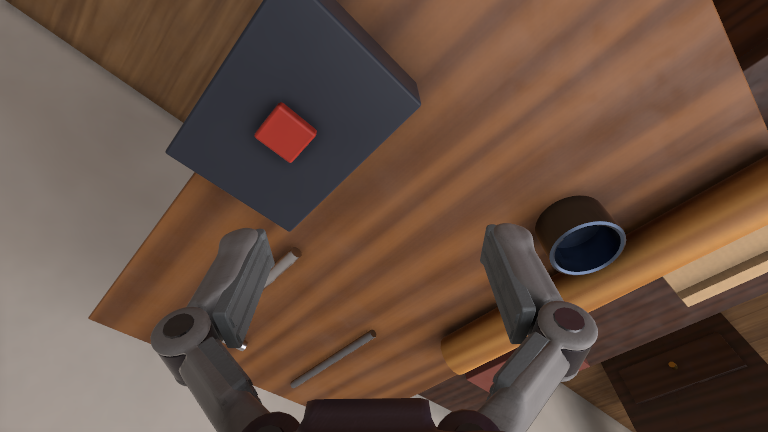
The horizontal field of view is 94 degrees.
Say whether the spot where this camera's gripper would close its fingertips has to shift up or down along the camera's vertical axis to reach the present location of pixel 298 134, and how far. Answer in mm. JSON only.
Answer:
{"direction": "up", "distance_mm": 58}

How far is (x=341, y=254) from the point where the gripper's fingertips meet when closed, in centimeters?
23.5

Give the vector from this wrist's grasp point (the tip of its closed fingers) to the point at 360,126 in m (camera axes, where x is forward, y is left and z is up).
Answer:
(0.106, 0.012, 0.065)

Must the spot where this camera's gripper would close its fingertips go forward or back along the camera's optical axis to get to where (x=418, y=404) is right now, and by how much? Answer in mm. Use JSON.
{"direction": "back", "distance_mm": 58}

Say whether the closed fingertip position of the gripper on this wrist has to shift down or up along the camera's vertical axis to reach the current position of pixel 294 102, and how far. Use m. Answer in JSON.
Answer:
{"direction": "up", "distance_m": 0.077}

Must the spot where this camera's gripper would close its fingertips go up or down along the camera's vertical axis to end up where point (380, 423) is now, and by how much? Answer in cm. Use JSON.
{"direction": "down", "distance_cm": 2.5}

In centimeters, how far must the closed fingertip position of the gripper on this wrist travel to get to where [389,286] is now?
26.6

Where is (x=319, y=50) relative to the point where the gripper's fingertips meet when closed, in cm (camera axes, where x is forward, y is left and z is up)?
(7.9, 3.3, 10.0)

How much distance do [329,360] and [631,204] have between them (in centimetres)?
36.7

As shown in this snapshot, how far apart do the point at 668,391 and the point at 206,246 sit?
2043 mm

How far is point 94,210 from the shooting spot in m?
0.743

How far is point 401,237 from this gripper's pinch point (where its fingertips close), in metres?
0.218

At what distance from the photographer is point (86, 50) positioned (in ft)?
3.159

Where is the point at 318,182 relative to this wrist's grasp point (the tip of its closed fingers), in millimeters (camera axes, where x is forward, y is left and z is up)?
(131, 43, 32)

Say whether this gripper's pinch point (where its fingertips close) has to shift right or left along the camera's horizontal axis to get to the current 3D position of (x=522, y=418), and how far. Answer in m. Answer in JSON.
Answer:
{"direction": "right", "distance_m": 0.030}

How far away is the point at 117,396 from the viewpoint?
1.937 ft

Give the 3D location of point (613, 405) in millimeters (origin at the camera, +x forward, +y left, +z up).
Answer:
(2168, -1382, -1142)

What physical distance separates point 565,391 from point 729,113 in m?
2.137

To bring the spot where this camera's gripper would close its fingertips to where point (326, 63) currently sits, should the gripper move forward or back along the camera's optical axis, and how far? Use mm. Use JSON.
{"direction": "forward", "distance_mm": 83}

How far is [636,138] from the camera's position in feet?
0.907
